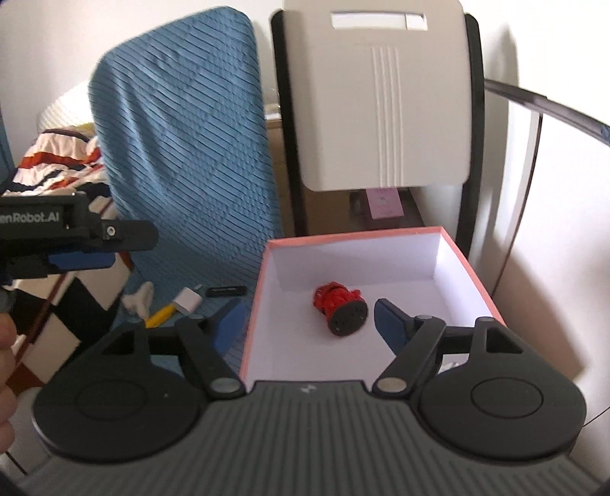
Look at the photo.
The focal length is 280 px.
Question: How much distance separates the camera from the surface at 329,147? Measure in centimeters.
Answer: I'd say 40.4 centimeters.

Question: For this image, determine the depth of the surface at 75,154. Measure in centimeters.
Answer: Maybe 87.6 centimeters.

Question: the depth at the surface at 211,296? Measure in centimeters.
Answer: Approximately 52.1 centimeters.

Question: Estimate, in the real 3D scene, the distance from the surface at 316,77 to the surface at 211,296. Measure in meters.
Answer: Just about 0.434 meters.

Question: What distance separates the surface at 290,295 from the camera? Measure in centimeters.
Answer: Somewhere near 47.8 centimeters.

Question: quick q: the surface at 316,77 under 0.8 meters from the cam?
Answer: Yes.

